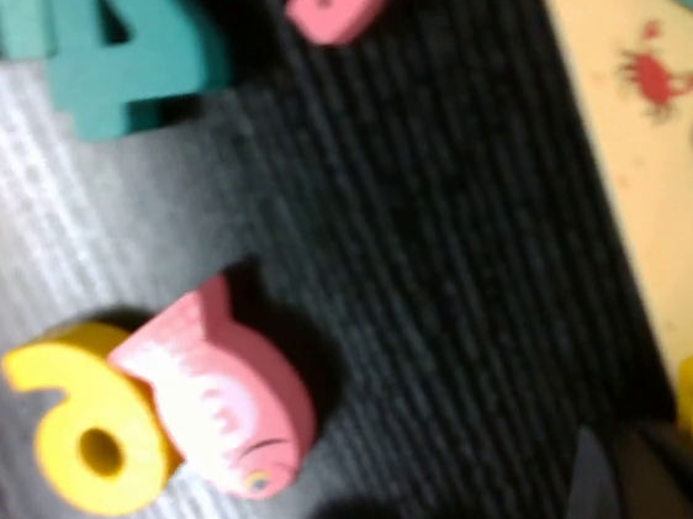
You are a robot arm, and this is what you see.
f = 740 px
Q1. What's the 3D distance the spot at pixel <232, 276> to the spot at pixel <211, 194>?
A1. 0.6 inches.

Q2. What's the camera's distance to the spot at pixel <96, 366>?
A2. 5.3 inches.

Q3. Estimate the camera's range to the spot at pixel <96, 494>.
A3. 5.6 inches.

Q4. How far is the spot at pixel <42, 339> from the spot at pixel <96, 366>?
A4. 0.5 inches.

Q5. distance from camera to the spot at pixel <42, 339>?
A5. 5.5 inches.

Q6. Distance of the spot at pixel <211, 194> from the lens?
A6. 5.3 inches.

